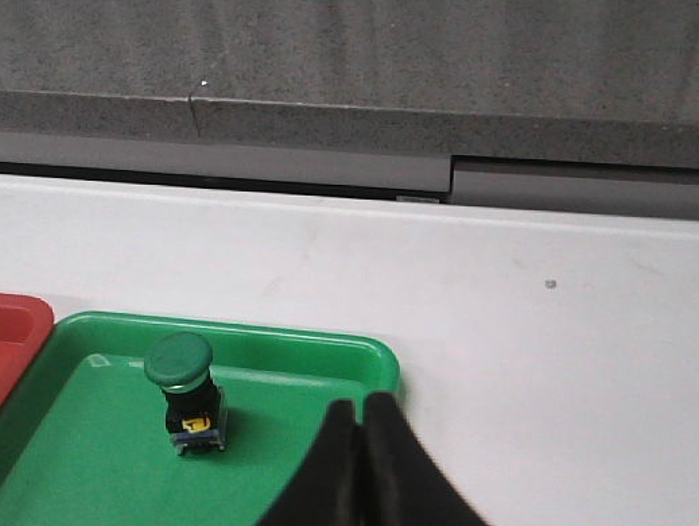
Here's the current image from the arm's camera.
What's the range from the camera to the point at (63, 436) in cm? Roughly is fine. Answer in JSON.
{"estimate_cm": 43}
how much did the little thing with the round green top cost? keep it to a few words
can't tell from a photo
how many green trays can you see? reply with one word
one
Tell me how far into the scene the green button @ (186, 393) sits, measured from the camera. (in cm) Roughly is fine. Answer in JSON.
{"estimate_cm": 38}
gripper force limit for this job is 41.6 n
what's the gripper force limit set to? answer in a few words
41.6 n
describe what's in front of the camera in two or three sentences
a green tray sits on a white table, with a small black object with a round green top standing in it. part of a red tray or similar item shows at the left edge, and dark gripper fingers poke in at the bottom. behind the table there's a grey speckled slab.
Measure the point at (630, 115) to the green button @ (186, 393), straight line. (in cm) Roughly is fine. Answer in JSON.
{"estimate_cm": 39}
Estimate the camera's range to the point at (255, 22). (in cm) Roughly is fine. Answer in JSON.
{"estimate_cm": 68}
